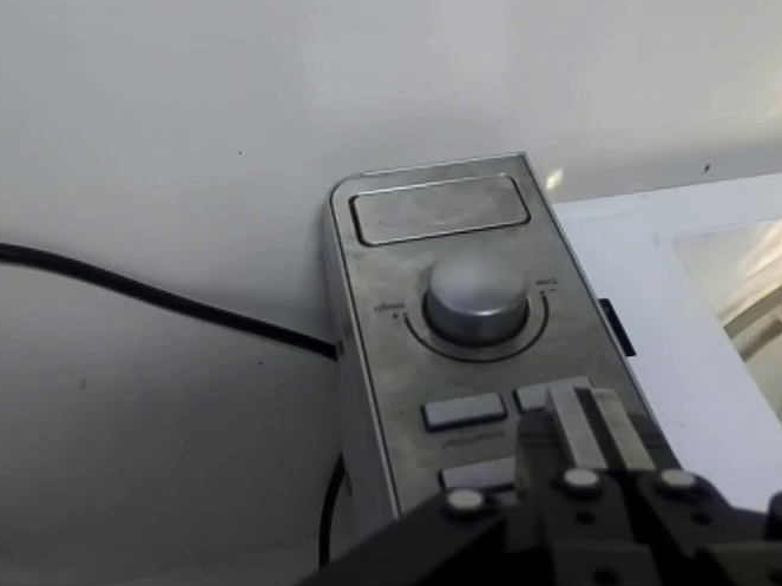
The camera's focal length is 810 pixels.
Set the gripper width for the round knob at (x=477, y=295): how wide is it? Roughly is fine. Don't use digits.
=> Three centimetres
How far does the camera sit from the round knob at (x=477, y=295)? Roughly is fine. Don't use digits.
=> Twenty-four centimetres
